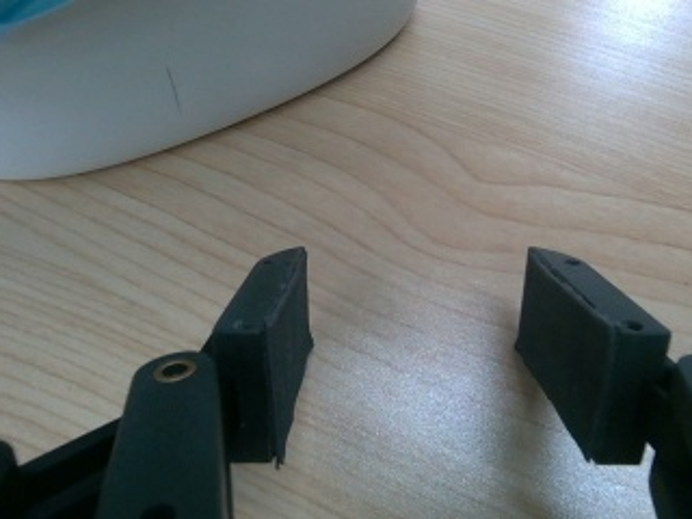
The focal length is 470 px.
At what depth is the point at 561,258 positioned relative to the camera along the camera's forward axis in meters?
0.09

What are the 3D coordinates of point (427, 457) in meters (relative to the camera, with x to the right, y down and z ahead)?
(0.017, 0.041, 0.096)

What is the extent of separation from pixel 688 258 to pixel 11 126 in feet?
0.56

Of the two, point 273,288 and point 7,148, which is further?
point 7,148

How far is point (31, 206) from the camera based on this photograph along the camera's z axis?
0.445 ft

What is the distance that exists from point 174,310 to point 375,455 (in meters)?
0.06

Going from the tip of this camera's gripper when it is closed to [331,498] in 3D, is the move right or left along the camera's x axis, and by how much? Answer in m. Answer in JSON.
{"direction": "left", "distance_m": 0.019}

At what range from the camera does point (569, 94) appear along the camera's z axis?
0.15 meters

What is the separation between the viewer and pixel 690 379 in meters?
0.06

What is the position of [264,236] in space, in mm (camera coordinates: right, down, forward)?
(-21, -6, 125)

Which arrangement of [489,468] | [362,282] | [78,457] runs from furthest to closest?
[362,282], [489,468], [78,457]

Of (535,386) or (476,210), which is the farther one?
(476,210)

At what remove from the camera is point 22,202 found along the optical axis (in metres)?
0.14

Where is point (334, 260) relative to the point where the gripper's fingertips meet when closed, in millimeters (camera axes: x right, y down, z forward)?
(-19, -6, 9)

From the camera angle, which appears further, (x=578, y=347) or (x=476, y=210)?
(x=476, y=210)

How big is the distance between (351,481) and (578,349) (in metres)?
0.05

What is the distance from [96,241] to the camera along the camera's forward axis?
5.04 inches

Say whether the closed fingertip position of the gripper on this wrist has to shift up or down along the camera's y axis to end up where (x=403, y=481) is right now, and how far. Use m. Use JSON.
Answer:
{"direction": "down", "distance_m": 0.038}

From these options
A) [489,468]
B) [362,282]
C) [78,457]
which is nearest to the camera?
[78,457]

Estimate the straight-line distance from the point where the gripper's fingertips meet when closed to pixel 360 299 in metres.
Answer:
0.01

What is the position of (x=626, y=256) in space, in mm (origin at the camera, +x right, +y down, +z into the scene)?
(72, -1, 116)

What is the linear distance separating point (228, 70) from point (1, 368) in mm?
90

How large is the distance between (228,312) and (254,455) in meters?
0.02

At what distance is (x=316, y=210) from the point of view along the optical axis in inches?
5.06

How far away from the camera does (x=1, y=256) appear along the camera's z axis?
128mm

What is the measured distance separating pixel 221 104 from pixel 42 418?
8.9cm

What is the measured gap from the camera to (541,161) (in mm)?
133
